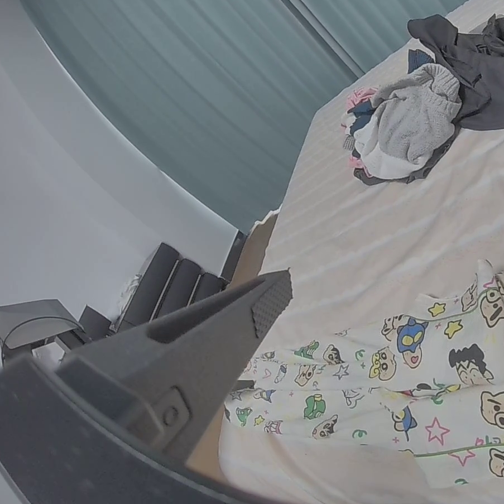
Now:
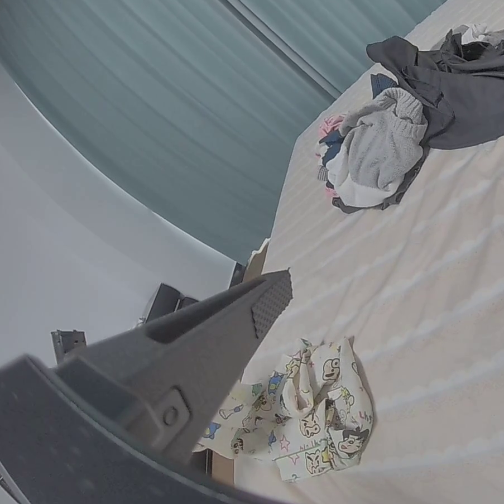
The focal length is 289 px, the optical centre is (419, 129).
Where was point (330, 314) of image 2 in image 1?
[344, 282]
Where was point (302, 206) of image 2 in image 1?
[319, 176]
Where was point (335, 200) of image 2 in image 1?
[357, 170]
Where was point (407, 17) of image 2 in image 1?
[438, 5]
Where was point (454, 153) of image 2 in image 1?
[486, 133]
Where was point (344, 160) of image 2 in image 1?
[374, 130]
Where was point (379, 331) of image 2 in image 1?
[397, 301]
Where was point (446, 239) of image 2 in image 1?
[475, 214]
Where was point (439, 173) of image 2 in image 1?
[470, 151]
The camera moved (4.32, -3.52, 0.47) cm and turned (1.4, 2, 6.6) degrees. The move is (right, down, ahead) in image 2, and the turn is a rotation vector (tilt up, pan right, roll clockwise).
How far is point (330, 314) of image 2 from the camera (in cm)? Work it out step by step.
Match in image 1: (344, 282)
Lens distortion: too large to triangulate
Depth ≈ 45.1 cm
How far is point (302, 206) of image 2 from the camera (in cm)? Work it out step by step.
Match in image 1: (319, 176)
Lens distortion: too large to triangulate
Depth ≈ 85.4 cm
